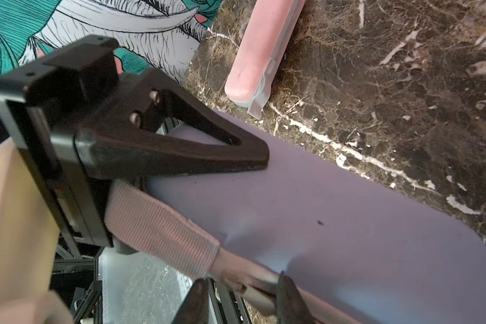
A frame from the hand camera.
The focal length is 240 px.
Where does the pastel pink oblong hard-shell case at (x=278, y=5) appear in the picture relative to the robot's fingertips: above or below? Above.
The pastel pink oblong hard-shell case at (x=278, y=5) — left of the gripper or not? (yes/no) No.
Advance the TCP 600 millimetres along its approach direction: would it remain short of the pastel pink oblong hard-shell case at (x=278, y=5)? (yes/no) No.
